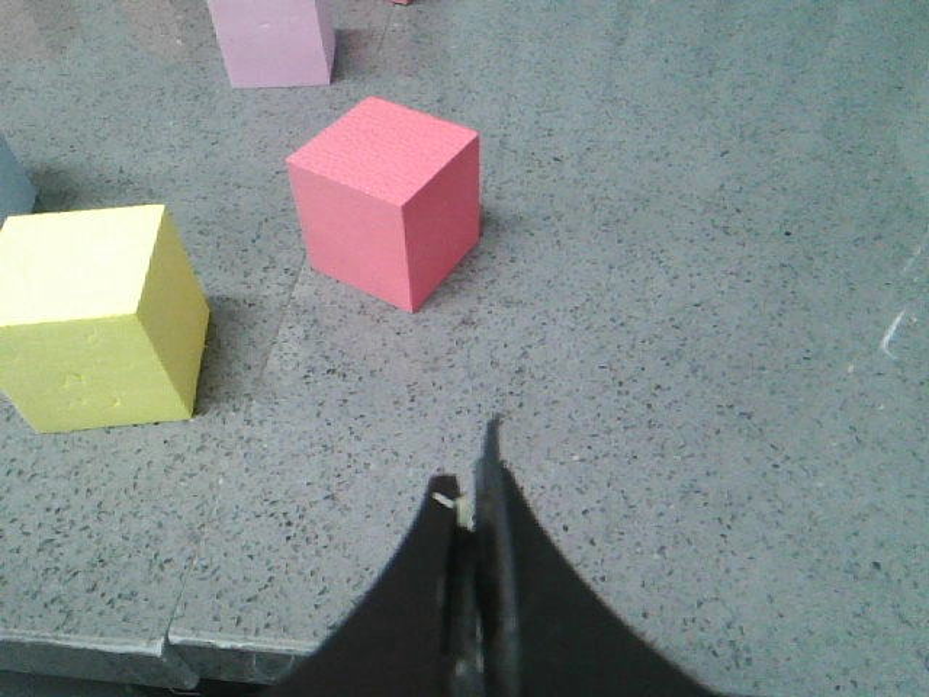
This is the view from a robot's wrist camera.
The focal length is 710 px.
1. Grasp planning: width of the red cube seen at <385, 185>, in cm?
9.6 cm.
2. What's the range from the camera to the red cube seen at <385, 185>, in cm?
28.9 cm.
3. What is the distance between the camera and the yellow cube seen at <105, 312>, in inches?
9.6 in.
